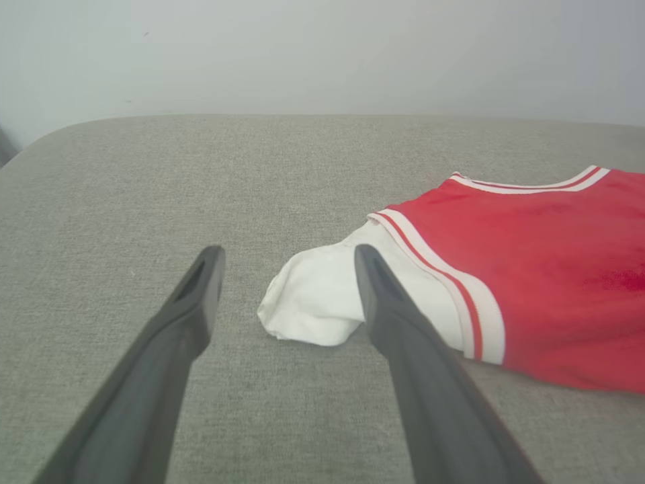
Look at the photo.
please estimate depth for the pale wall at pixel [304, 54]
0.517 m from the camera.
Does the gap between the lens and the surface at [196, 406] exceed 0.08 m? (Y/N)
Y.
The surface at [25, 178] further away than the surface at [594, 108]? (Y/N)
N.
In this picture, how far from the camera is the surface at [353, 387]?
0.169 m from the camera.
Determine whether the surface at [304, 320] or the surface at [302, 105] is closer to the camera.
Closer: the surface at [304, 320]
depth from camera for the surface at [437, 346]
About 0.071 m.
